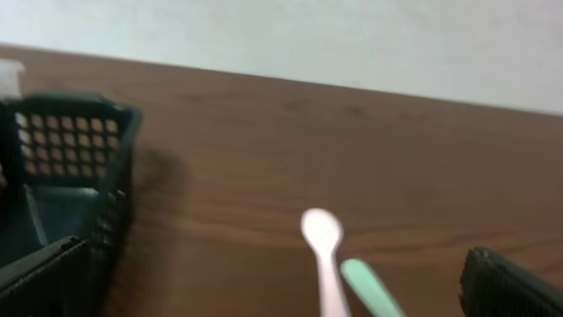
State the distance between the gripper fingertips and the spoon at pixel (321,228).
1. 10.3 in
2. 7.2 in
-> 1
Quick one: fingertip distance to the black basket at pixel (10,194)?
1. 6.6 in
2. 26.0 in
3. 51.6 in
4. 13.1 in
-> 4
